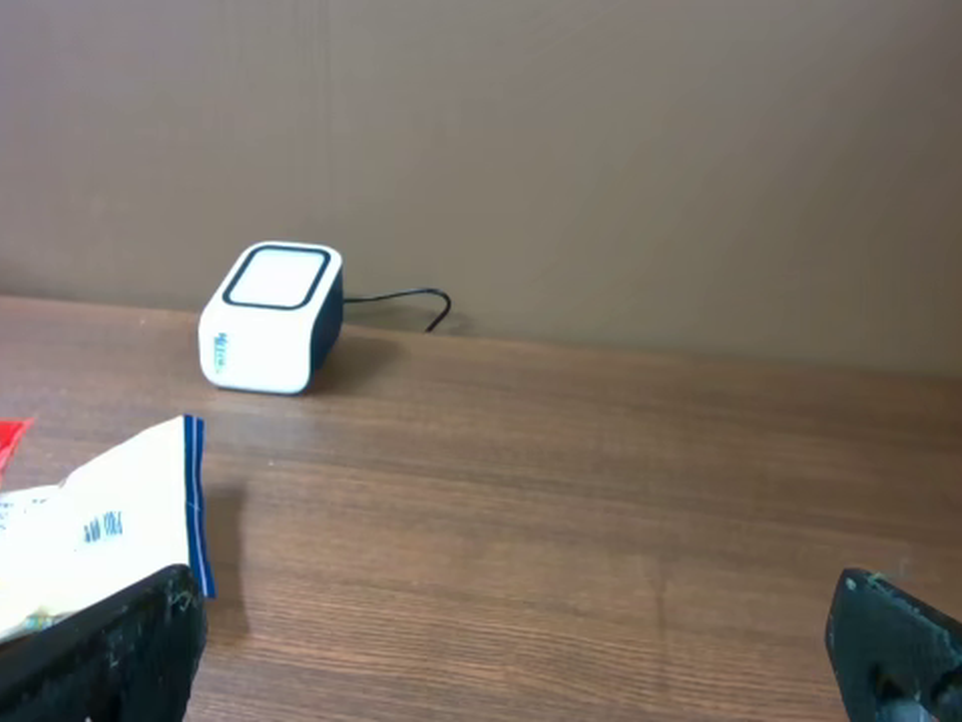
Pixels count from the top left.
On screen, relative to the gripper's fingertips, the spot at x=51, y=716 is lower.
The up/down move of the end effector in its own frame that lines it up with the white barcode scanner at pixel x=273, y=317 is 4 inches down.
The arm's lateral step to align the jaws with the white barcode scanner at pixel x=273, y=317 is 7 inches left.
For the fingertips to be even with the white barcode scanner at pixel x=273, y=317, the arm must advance 15 inches.
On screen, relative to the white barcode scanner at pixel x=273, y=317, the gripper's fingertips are lower.
